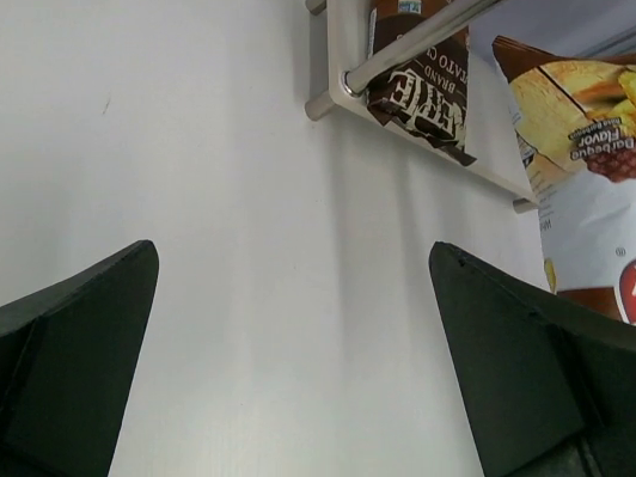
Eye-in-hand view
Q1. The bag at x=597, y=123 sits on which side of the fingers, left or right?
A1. right

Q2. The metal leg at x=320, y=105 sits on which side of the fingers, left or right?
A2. right

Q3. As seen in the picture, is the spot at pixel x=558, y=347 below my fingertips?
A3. Yes.

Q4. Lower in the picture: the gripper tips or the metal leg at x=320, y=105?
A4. The gripper tips.

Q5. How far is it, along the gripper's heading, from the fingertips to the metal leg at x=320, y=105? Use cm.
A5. 32.5

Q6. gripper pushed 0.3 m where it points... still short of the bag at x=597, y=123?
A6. No.

